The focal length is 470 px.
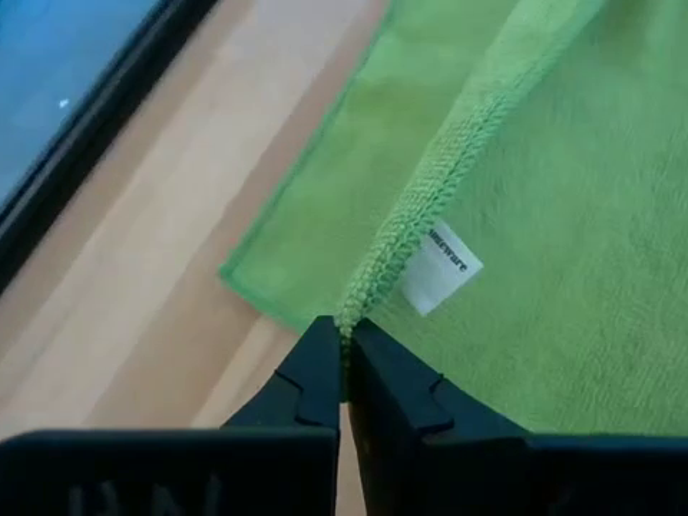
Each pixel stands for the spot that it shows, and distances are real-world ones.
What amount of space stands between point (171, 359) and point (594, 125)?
19.4cm

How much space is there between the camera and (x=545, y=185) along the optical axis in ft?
0.587

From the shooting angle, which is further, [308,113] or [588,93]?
[308,113]

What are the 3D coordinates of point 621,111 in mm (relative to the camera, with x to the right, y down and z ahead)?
(103, -55, 182)

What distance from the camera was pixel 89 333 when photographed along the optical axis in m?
0.214

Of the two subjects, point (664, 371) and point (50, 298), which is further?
point (50, 298)

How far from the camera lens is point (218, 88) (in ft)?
0.829

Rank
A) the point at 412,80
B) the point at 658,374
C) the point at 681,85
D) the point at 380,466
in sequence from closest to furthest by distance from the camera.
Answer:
the point at 380,466
the point at 658,374
the point at 681,85
the point at 412,80

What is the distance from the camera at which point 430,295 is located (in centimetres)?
17.4

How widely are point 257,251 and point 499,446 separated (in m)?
0.173

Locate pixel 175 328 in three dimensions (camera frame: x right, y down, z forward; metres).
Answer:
(-0.076, 0.032, 0.202)

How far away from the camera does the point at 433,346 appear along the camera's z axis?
167mm

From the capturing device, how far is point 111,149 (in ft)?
0.854

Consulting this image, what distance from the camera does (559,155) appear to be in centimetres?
18.1

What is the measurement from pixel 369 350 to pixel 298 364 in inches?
0.57

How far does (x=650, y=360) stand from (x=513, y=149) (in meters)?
0.086

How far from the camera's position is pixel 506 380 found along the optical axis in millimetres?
158

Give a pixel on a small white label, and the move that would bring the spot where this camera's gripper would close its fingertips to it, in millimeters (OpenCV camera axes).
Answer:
(440, 268), offset (35, -16, 67)
